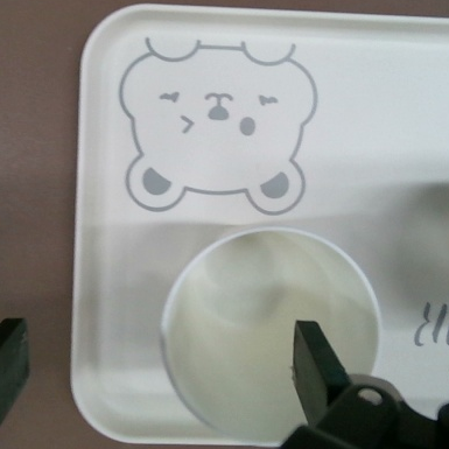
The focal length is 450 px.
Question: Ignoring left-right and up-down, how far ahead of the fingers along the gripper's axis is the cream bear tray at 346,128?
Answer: 0.082 m.

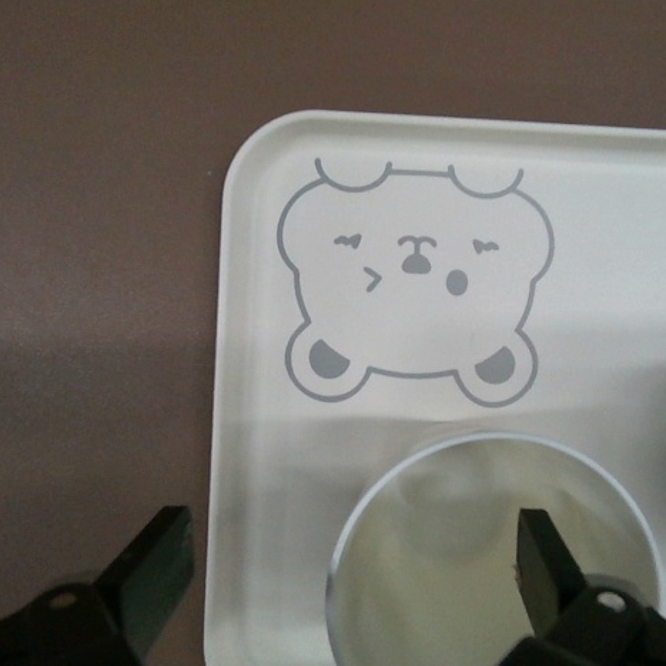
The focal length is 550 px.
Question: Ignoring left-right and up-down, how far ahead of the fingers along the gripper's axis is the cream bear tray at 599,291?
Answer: 0.053 m.

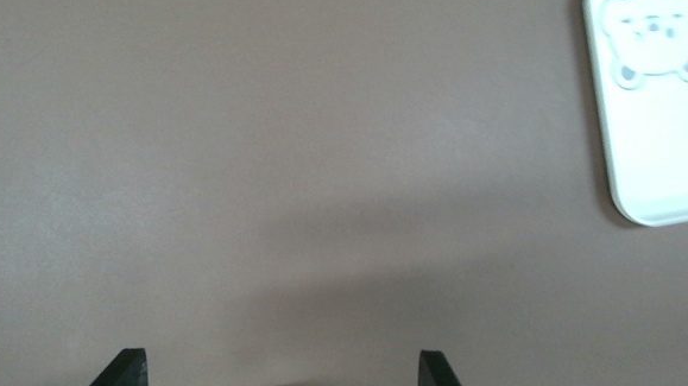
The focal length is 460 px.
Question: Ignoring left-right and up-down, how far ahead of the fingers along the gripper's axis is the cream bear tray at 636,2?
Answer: 0.253 m.

